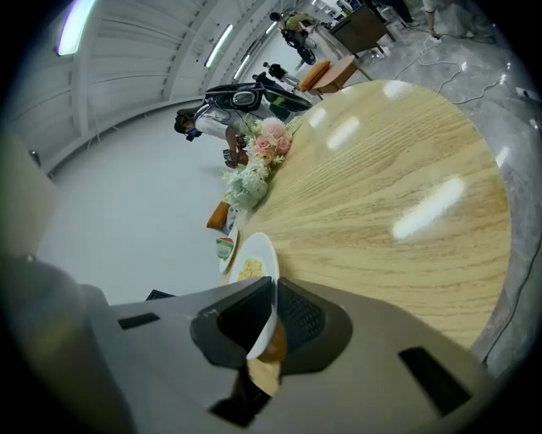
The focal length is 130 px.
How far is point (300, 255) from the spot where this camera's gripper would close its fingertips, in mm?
46

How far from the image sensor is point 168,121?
1573 mm

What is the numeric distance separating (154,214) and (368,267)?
1.31 m

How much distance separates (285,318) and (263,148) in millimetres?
307

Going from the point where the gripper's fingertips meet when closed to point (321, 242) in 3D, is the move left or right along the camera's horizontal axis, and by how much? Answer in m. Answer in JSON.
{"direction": "right", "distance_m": 0.052}

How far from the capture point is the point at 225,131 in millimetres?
874

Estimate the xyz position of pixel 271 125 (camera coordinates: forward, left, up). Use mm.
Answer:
(273, 7, 216)

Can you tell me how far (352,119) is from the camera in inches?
5.30

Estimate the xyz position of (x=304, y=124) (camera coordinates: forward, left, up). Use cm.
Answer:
(27.9, -7.5, 23.0)

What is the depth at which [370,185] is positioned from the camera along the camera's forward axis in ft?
0.30

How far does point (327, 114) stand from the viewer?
0.650ft

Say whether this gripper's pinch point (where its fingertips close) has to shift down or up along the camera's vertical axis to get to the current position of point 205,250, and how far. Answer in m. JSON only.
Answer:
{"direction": "down", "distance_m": 0.234}

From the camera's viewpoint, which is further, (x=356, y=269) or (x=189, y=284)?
(x=189, y=284)

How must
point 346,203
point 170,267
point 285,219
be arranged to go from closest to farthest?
point 346,203, point 285,219, point 170,267

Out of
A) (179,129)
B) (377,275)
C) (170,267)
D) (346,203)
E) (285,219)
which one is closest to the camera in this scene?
(377,275)

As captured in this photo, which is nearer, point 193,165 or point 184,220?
point 184,220

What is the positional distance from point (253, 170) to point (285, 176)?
0.07 m

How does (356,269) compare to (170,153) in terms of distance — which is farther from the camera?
(170,153)

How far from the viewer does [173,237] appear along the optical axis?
0.85 meters

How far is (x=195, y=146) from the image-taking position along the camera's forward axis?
160.7 centimetres

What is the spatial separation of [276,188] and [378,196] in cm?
20.6

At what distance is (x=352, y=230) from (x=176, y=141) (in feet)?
7.40

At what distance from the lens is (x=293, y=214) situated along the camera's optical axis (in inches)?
6.96

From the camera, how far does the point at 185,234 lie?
0.93 metres

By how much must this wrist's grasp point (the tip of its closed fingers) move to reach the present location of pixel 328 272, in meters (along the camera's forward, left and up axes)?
(-0.009, -0.052, 0.005)

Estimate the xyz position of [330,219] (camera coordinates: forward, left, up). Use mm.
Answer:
(118, -54, -4)

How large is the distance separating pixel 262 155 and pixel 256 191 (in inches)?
3.46
